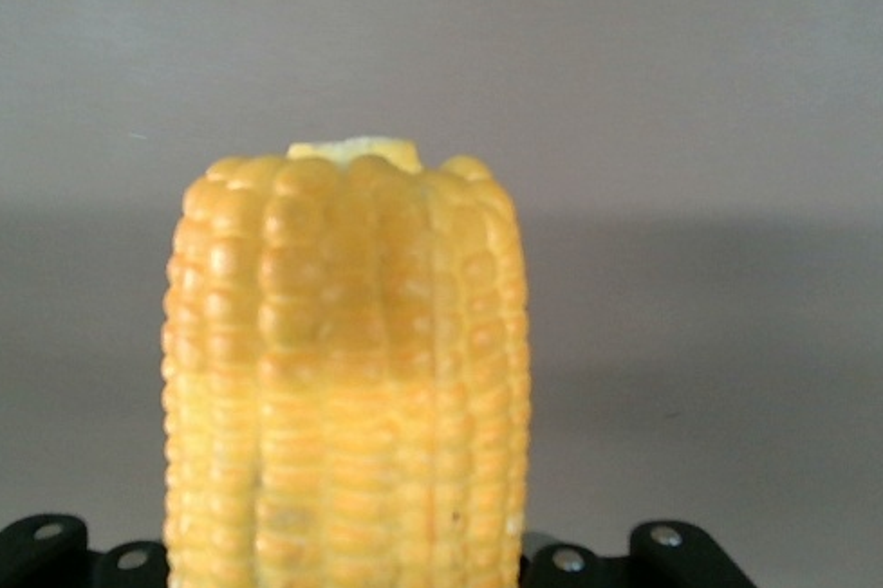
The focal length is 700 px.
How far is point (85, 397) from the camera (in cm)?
34.0
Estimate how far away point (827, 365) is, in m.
0.318
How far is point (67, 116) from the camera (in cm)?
31.7
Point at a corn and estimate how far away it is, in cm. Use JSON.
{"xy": [345, 354], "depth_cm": 8.8}
